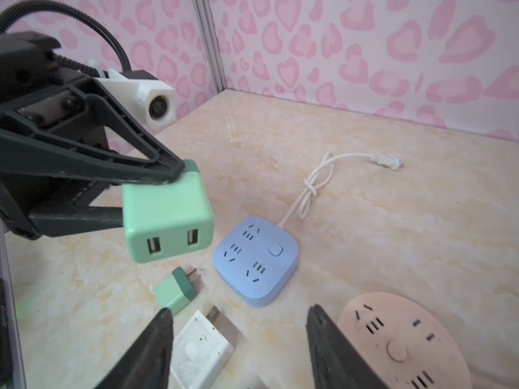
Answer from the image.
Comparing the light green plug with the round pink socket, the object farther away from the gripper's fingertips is the round pink socket.
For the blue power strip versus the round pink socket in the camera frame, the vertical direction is up.
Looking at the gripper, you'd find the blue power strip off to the right in this shot.
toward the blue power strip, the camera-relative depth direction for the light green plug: farther
